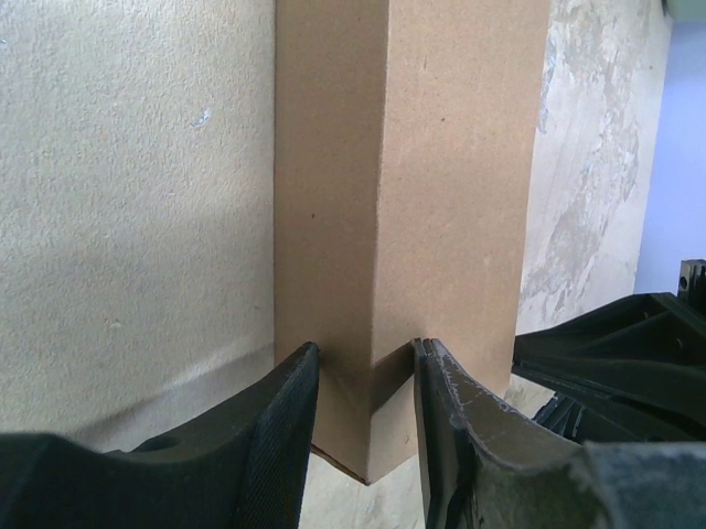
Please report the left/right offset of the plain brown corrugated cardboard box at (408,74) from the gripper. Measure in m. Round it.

right by 0.01 m

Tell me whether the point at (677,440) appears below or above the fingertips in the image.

below

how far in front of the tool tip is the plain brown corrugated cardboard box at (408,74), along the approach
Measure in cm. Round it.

4 cm

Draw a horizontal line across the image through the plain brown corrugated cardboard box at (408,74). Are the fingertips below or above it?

below

